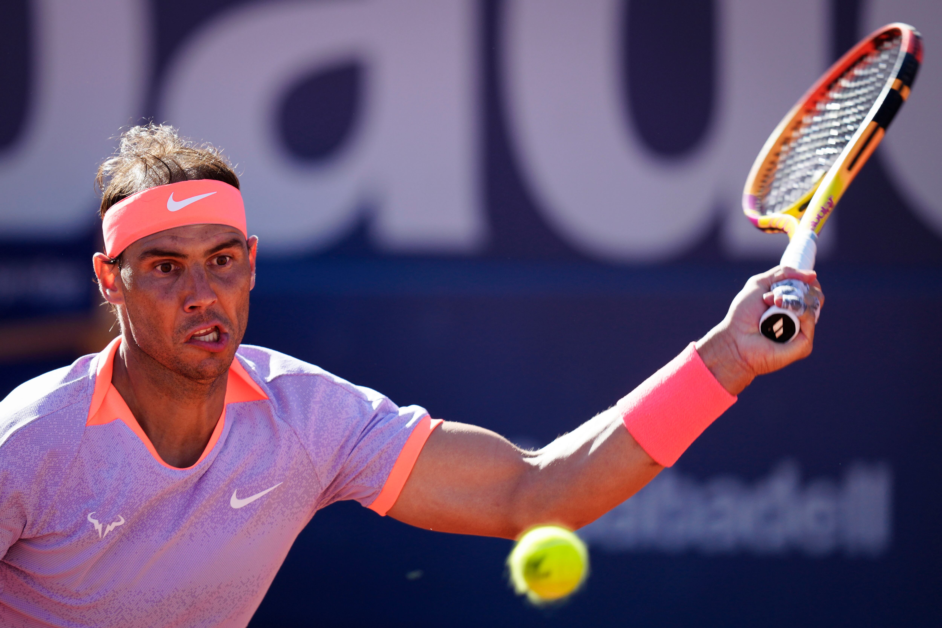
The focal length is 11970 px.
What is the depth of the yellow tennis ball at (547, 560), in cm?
1249.0
